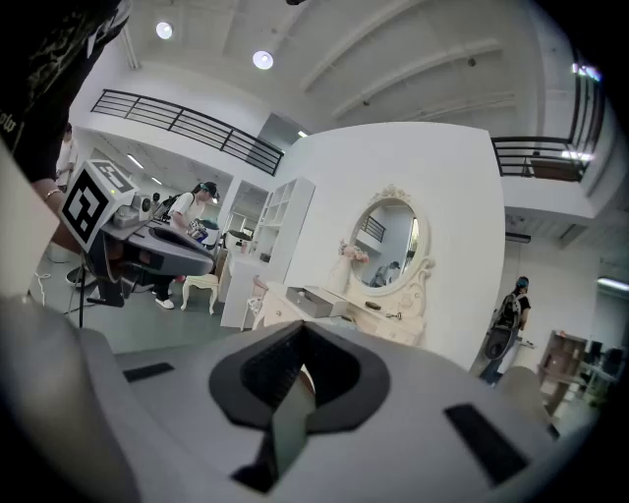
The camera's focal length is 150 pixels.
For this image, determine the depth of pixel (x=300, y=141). Roughly 2.969 meters.
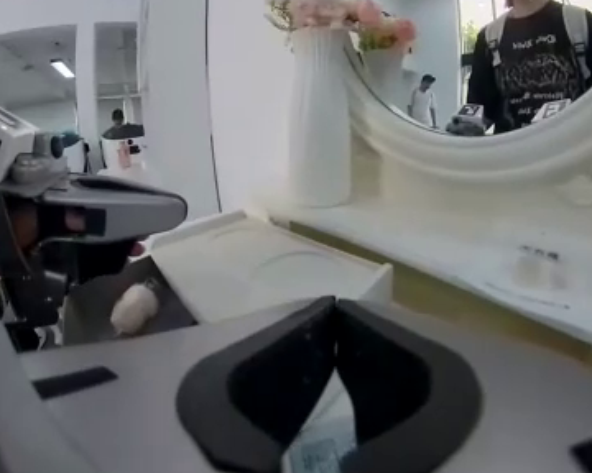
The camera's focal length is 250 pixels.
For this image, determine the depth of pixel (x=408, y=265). Roughly 0.214 meters.
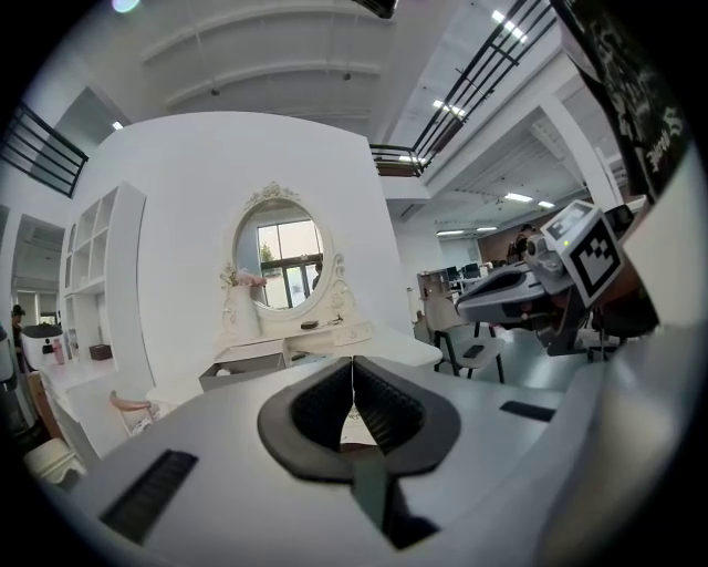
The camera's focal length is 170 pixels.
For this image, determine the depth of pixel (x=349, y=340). Roughly 0.678 meters.
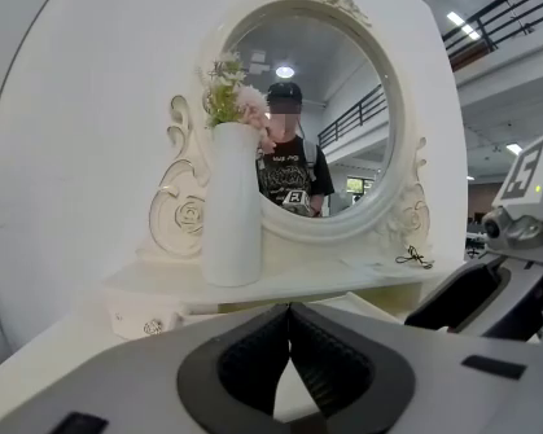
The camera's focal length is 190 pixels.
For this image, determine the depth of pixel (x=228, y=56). Roughly 0.225 meters.
